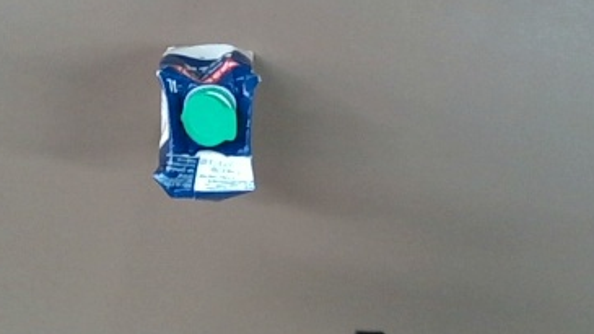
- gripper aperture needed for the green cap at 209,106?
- around 3.2 cm
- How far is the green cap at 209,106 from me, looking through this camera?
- around 35.6 cm
